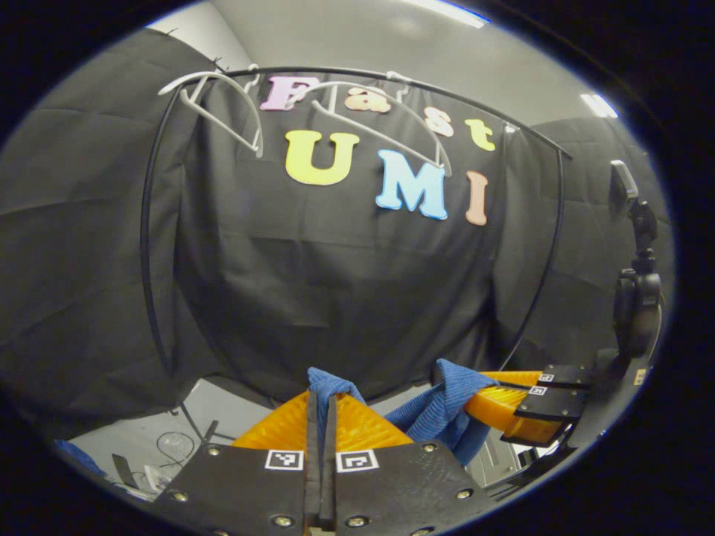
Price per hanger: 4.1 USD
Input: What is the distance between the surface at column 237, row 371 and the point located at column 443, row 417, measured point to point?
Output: about 126.5 centimetres
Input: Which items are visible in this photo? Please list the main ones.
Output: Hangers, coloured letters, a rack, blue fabric, grippers
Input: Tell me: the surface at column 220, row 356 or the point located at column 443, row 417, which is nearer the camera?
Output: the point located at column 443, row 417
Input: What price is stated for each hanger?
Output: The stated price is 4.1 USD per hanger.
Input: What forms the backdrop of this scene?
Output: Black fabric curtains
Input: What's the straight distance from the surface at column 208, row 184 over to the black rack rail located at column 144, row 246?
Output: about 63.0 centimetres
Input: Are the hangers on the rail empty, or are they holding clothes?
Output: Empty
